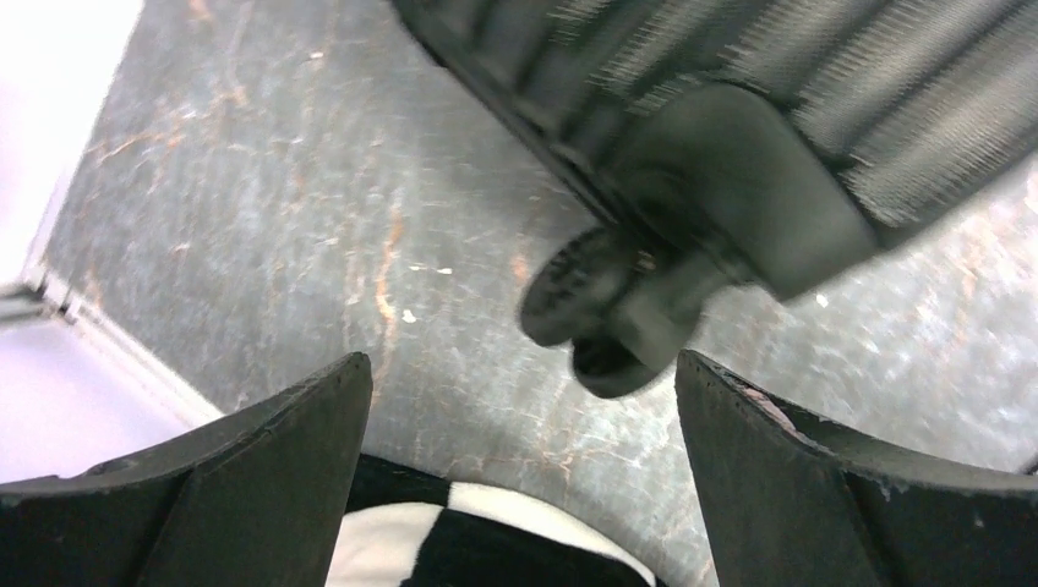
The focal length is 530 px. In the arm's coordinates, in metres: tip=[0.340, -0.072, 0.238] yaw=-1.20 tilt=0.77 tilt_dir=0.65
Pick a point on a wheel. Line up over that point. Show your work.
Wheel: at (611, 372)
Where the gripper would land: (609, 274)
Gap right in the picture ≈ 0.021 m
Gap up in the picture ≈ -0.016 m
Picture right, in the arm's axes = (cos(yaw), sin(yaw)) = (cos(-1.20), sin(-1.20)) = (0.362, -0.932)
Picture up, in the arm's axes = (-sin(yaw), cos(yaw)) = (0.932, 0.362)
Move = gap right × picture right + gap up × picture up = 0.021 × (0.362, -0.932) + (-0.016) × (0.932, 0.362) = (-0.007, -0.025) m
New position = tip + move = (0.340, -0.072) + (-0.007, -0.025) = (0.333, -0.097) m
Length of the move = √((-0.007)² + (-0.025)²) = 0.026 m
Lined up already (within 0.02 m)? 0.026 ≥ 0.02, so no
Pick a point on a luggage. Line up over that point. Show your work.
Luggage: at (765, 131)
Where the gripper would land: (609, 274)
Gap right in the picture ≈ 0.063 m
Gap up in the picture ≈ 0.061 m
Picture right, in the arm's axes = (cos(yaw), sin(yaw)) = (cos(-1.20), sin(-1.20)) = (0.362, -0.932)
Picture up, in the arm's axes = (-sin(yaw), cos(yaw)) = (0.932, 0.362)
Move = gap right × picture right + gap up × picture up = 0.063 × (0.362, -0.932) + 0.061 × (0.932, 0.362) = (0.080, -0.037) m
New position = tip + move = (0.340, -0.072) + (0.080, -0.037) = (0.420, -0.109) m
Length of the move = √(0.080² + (-0.037)²) = 0.088 m
Lined up already (within 0.02 m)? 0.088 ≥ 0.02, so no
